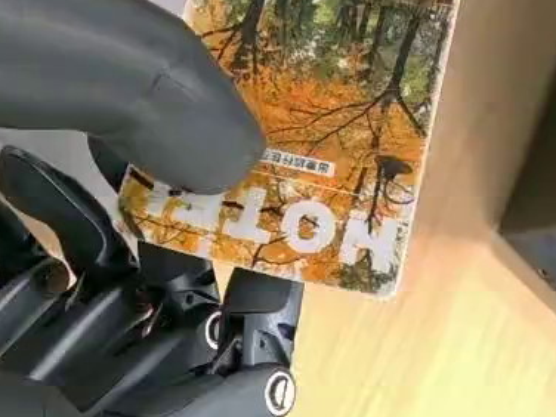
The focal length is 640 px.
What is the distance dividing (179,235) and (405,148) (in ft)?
0.154

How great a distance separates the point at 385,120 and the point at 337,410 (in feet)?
0.630

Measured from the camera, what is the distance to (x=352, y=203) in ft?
0.407

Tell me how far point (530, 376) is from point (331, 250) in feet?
1.063

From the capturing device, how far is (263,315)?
0.436 ft

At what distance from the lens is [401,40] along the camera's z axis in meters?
0.131

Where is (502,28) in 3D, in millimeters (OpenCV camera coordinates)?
(119, -95, 354)

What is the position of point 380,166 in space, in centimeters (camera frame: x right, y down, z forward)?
(2.0, -0.8, 12.5)

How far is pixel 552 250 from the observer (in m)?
0.373

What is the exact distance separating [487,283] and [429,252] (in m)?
0.056

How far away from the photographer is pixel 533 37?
1.227ft

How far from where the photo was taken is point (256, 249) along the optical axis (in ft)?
0.404

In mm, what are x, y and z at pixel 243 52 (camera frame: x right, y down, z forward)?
(-7, -32, 132)

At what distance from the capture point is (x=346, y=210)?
0.124 m

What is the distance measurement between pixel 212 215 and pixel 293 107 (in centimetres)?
2.7

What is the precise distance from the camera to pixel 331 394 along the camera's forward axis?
11.16 inches

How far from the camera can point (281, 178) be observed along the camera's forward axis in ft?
0.412
